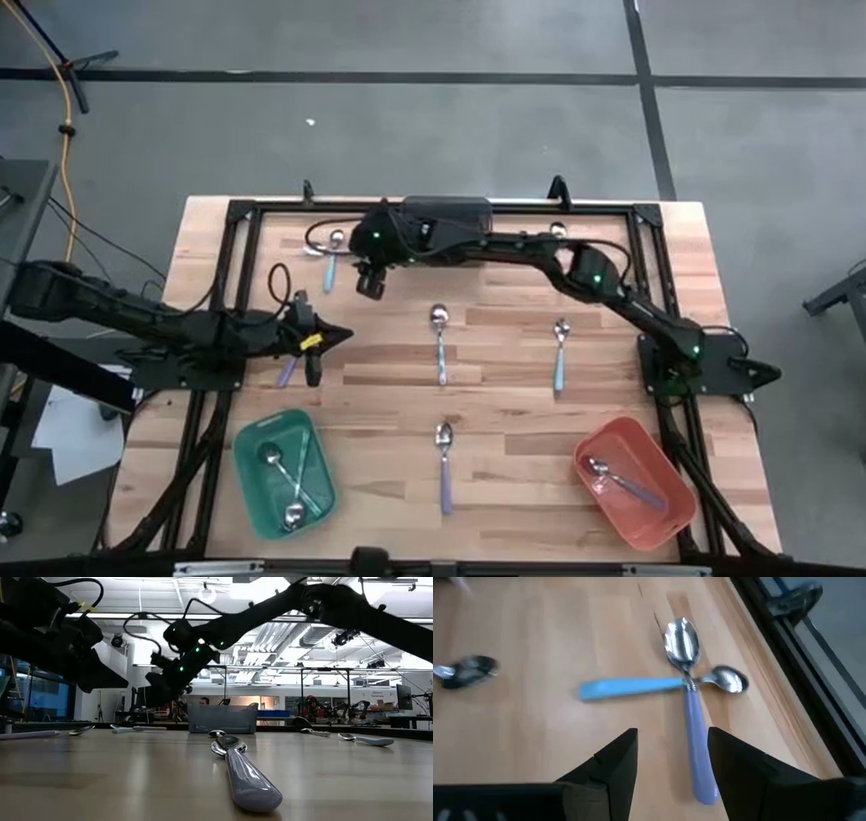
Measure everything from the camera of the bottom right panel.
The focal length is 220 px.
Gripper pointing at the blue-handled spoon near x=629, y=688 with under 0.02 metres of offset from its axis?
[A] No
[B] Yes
A
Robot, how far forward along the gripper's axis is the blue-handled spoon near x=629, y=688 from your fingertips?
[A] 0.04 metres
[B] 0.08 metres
B
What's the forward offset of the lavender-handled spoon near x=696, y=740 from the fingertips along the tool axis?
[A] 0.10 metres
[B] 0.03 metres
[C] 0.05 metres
C
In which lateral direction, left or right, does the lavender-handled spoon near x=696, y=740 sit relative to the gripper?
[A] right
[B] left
A
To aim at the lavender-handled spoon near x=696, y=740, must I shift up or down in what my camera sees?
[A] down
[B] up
A
